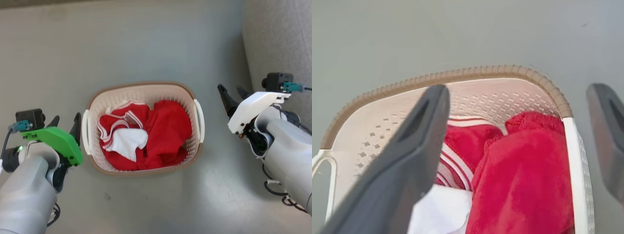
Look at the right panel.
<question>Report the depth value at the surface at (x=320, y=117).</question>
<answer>around 24.8 in</answer>
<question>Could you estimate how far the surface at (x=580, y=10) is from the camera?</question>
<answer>around 16.7 in</answer>
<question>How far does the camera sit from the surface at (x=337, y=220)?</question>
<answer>around 2.9 in</answer>
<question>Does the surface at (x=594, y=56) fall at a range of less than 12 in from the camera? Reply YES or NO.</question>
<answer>NO</answer>
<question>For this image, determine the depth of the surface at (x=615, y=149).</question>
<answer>around 3.2 in</answer>
